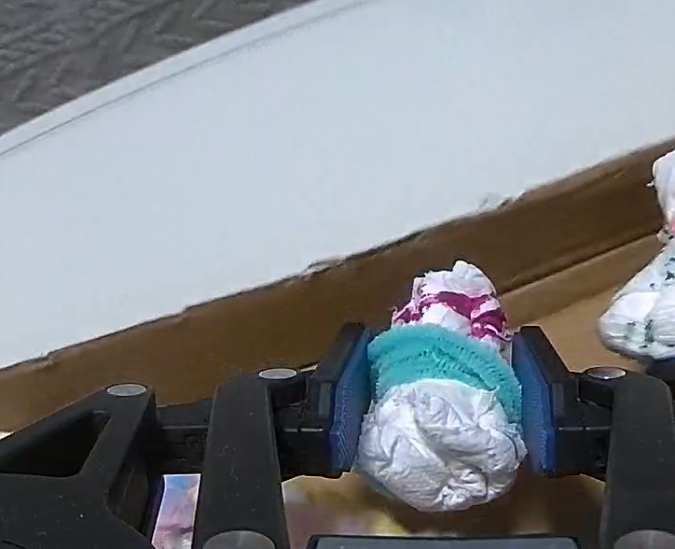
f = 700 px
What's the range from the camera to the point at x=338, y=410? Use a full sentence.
By my estimate, the point at x=338, y=410 is 11.8 centimeters from the camera.
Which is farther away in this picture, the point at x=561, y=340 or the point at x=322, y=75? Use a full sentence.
Checking the point at x=561, y=340 against the point at x=322, y=75, the farther from the camera turns out to be the point at x=322, y=75.
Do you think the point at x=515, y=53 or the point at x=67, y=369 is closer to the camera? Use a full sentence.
Of the point at x=515, y=53 and the point at x=67, y=369, the shallower in depth is the point at x=67, y=369.
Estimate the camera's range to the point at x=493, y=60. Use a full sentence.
The picture puts the point at x=493, y=60 at a depth of 29.8 centimeters.
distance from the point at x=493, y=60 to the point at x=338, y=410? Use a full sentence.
The direct distance between the point at x=493, y=60 and the point at x=338, y=410 works out to 22.6 centimeters.
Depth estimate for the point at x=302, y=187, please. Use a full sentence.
Seen from the camera, the point at x=302, y=187 lies at a depth of 27.2 centimeters.
